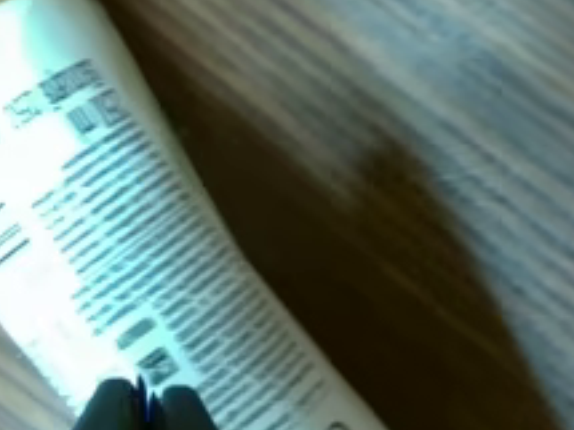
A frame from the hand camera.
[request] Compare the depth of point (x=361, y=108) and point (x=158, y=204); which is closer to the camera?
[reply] point (x=158, y=204)
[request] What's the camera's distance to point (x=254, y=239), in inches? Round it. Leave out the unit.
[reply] 7
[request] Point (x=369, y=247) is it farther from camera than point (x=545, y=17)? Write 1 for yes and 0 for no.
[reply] 1
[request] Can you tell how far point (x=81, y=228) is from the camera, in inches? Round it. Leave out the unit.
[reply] 5
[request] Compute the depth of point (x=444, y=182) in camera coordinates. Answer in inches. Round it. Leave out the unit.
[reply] 6
